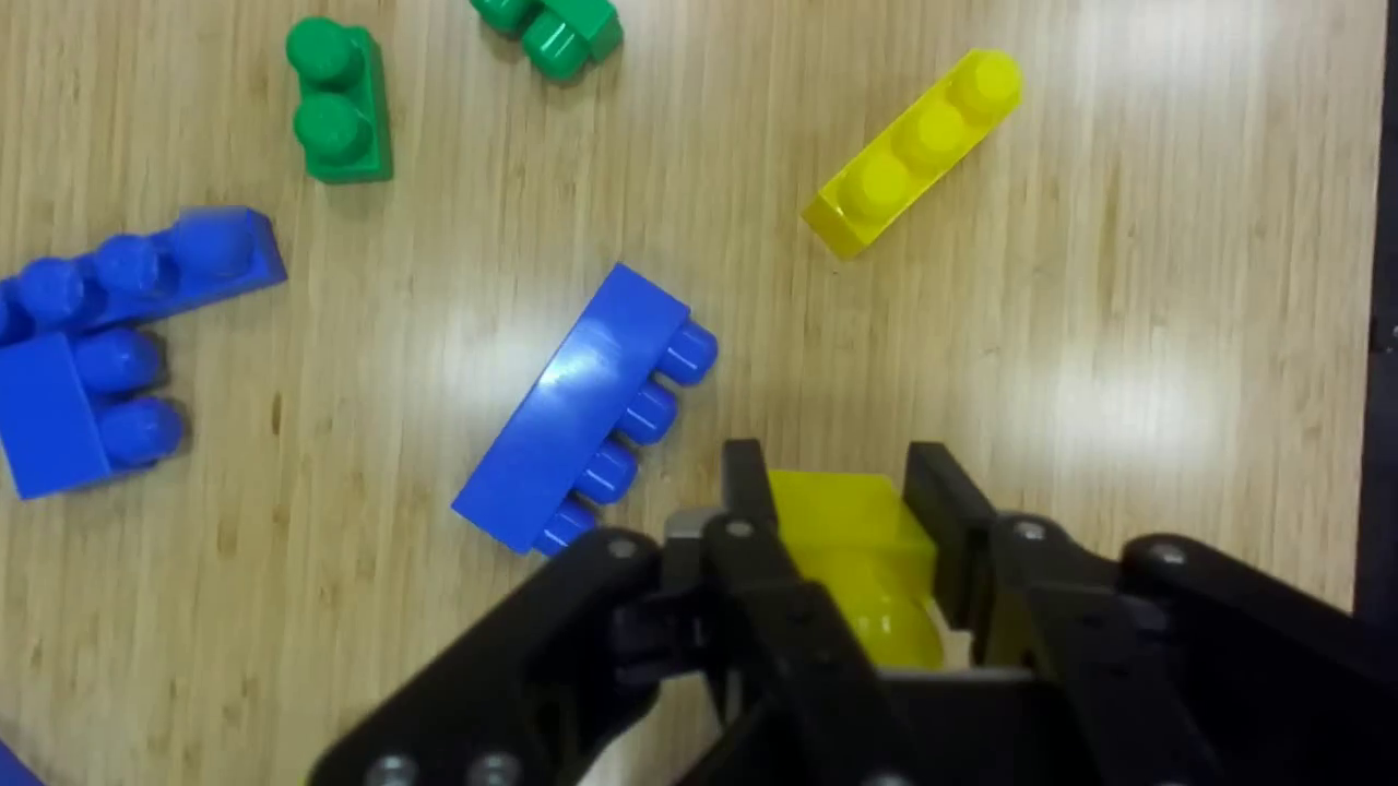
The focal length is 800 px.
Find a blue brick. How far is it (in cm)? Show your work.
Position in the image: (575, 411)
Endpoints: (506, 545), (674, 299)
Span in the image = sqrt((674 - 506)^2 + (545 - 299)^2) = 298 px
Actual span: about 12.5 cm
Distance from the camera = focal length * actual span / span in the image = 800 * 12.5 / 298 = 33.6 cm
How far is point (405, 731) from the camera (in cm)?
8.3
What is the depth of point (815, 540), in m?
0.147
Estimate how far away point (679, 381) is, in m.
0.350
